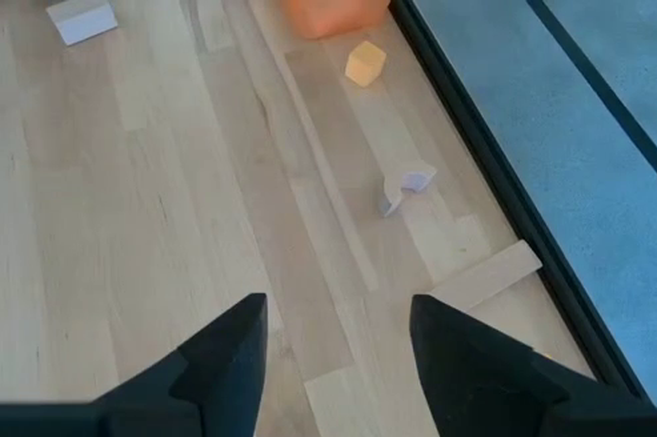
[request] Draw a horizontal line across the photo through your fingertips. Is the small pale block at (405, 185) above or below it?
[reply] above
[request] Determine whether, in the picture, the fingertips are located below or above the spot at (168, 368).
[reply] above
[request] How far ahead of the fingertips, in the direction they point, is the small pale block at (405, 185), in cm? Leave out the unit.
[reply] 31.7
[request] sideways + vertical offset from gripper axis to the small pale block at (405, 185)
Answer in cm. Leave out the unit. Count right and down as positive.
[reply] [9.8, 4.3]
